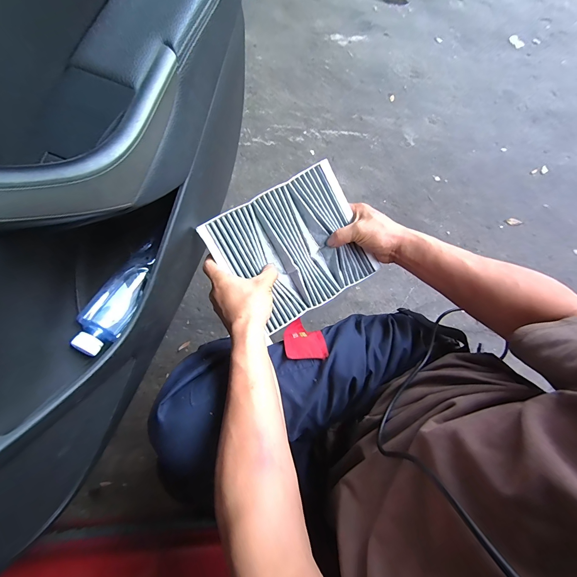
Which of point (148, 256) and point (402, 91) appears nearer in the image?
point (148, 256)

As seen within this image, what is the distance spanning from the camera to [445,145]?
4.236 feet

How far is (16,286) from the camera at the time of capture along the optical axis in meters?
0.303

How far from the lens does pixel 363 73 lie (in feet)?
4.762

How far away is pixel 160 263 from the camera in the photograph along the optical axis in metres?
0.413

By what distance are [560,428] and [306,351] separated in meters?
0.280

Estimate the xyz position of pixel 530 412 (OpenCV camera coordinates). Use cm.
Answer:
(18.8, 9.6, 23.2)

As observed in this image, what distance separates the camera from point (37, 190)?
0.715ft

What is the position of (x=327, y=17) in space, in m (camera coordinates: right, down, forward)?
(0.217, -1.500, 1.646)

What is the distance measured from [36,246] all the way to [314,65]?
5.263ft

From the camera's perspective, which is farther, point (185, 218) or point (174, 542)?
point (174, 542)

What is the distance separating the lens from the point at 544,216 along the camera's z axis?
1162mm

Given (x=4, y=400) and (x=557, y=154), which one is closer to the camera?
(x=4, y=400)

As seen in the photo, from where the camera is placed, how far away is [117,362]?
0.391 meters

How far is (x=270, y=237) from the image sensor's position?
493 millimetres

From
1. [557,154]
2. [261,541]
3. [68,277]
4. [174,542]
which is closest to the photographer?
[261,541]

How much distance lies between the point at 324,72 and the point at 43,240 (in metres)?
1.551

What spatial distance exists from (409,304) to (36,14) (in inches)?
39.19

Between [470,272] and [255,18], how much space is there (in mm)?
2035

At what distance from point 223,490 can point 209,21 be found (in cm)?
48.8

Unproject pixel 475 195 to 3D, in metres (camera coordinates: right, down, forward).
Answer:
(0.737, -0.367, 1.175)

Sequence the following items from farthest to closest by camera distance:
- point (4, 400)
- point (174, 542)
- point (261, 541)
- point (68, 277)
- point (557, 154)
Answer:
point (557, 154)
point (174, 542)
point (68, 277)
point (4, 400)
point (261, 541)

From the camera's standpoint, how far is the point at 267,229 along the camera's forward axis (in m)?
0.489
